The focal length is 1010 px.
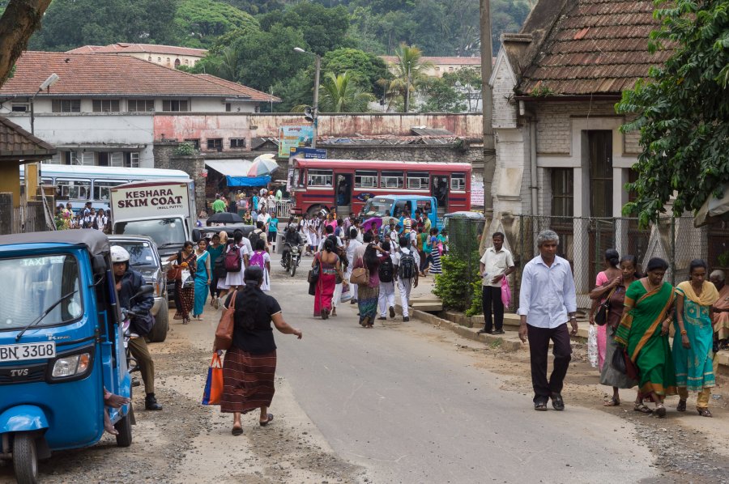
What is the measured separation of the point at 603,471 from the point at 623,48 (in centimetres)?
1101

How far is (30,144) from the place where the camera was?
2369 cm

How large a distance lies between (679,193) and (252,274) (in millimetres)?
5324

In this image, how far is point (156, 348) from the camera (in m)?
16.3

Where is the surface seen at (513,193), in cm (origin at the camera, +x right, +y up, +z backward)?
(277, 91, -1883)

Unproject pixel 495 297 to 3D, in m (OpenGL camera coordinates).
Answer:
(2.18, -0.92, -16.83)

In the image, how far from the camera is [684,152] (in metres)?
11.4

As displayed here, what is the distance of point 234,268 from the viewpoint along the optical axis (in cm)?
1961

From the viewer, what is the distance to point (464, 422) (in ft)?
33.1

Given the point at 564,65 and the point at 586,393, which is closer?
the point at 586,393

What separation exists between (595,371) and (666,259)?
9.00 ft

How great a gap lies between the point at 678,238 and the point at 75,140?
47.4m

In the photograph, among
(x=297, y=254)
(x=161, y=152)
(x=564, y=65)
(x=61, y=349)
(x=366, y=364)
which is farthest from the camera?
(x=161, y=152)

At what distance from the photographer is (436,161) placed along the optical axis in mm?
55094

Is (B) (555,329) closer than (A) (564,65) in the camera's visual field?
Yes

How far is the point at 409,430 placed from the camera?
9703 mm

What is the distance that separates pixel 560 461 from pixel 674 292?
2985 mm

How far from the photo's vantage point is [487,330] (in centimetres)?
1712

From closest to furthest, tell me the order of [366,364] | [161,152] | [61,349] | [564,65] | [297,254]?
1. [61,349]
2. [366,364]
3. [564,65]
4. [297,254]
5. [161,152]

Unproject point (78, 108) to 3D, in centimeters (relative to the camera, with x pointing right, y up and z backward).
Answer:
(-1714, 805, -6069)

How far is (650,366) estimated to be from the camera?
10.5 metres

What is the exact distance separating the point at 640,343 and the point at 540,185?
8.63m
